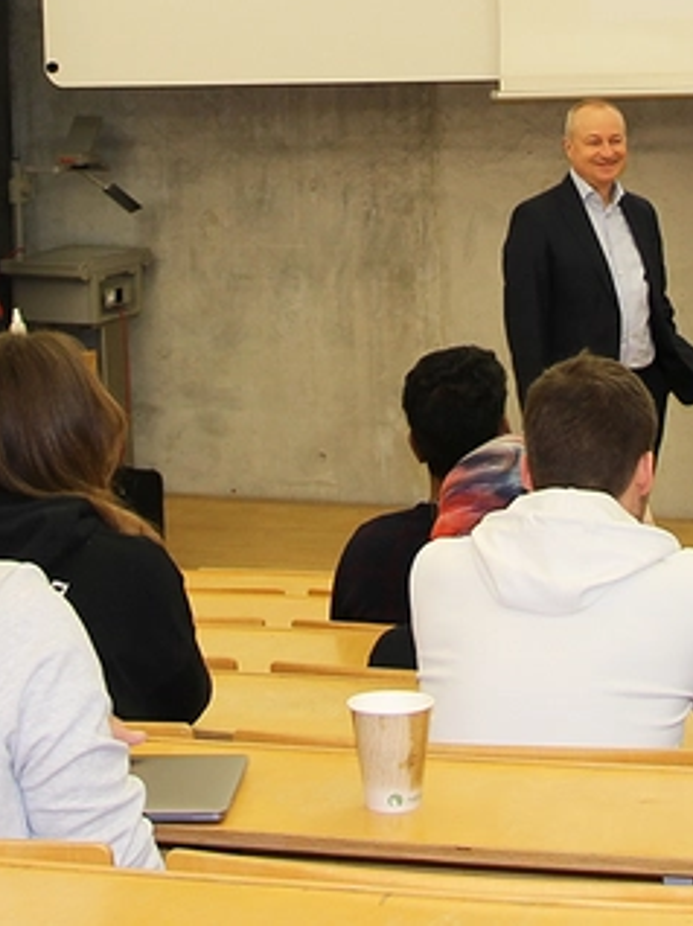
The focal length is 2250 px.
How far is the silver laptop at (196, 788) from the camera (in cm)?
266.4
